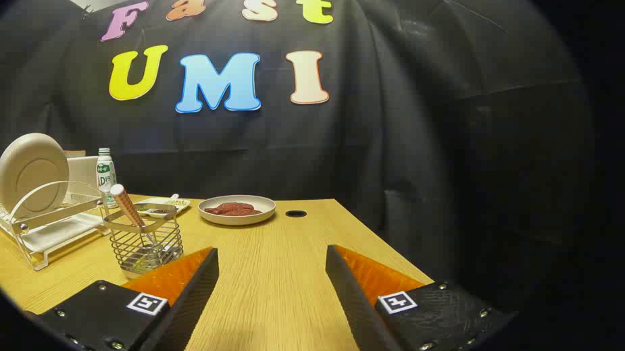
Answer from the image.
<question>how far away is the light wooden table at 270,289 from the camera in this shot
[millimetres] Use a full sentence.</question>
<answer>Measured from the camera, the light wooden table at 270,289 is 236 millimetres away.</answer>
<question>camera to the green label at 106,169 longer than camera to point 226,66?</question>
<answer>nope</answer>
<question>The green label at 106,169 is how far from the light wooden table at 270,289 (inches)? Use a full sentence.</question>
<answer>Between the light wooden table at 270,289 and the green label at 106,169, the distance is 23.3 inches.</answer>
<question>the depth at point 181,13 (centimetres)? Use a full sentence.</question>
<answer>Relative to the camera, point 181,13 sits at a depth of 66.7 centimetres.</answer>
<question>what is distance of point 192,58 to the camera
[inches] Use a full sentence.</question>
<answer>The estimated depth of point 192,58 from the camera is 28.2 inches.</answer>
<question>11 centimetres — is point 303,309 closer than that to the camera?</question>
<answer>nope</answer>
